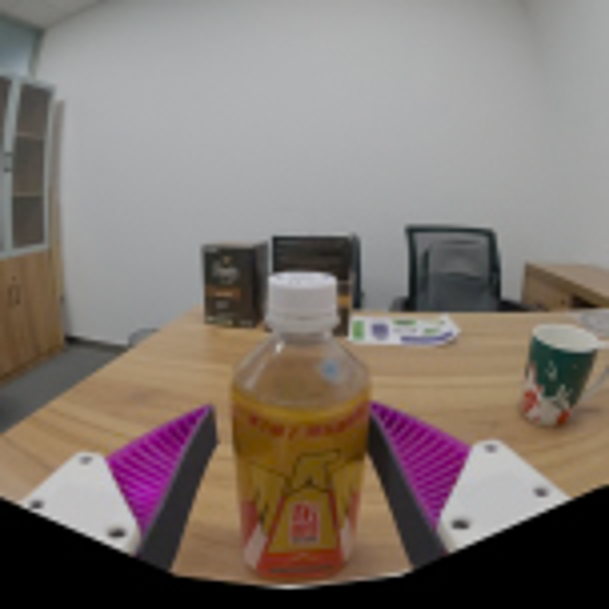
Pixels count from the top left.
Does the white patterned cup seen at (562, 374) lie beyond 21 centimeters of the camera? Reply YES or NO.
=> YES
Give an estimate of the distance between the point at (458, 310) and the white patterned cup seen at (562, 374). In cm, please.
=> Around 97.8 centimeters.
The wooden cabinet seen at (6, 210) — depth? In cm, please.
=> It's 138.8 centimeters away.
What's the range from the camera to the wooden table seen at (122, 410)? In cm, please.
=> About 34.2 centimeters from the camera.
Give an estimate of the distance between the wooden cabinet seen at (6, 210) and the wooden table seen at (122, 410). In cm, please.
=> 193.5 centimeters
